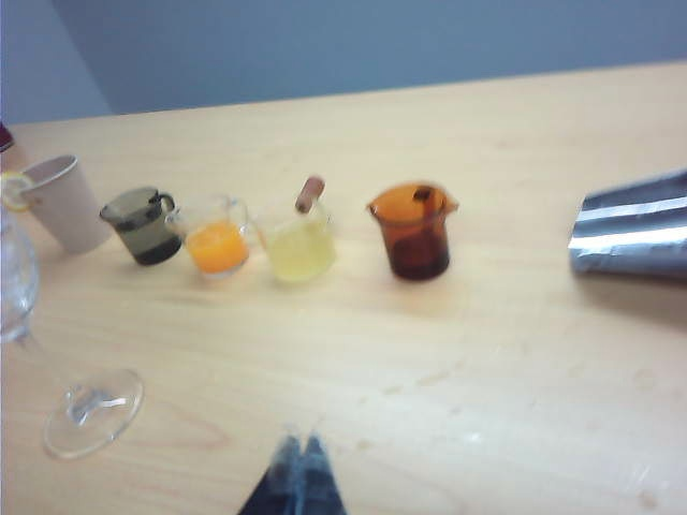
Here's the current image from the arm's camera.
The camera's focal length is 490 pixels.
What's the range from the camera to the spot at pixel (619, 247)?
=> Around 13 inches.
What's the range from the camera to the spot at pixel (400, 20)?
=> Around 65 inches.
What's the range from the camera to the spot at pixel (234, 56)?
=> Around 81 inches.
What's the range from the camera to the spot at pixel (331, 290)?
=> Around 16 inches.
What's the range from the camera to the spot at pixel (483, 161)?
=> Around 20 inches.
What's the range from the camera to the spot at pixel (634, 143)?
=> Around 18 inches.
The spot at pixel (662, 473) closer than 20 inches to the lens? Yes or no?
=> Yes.
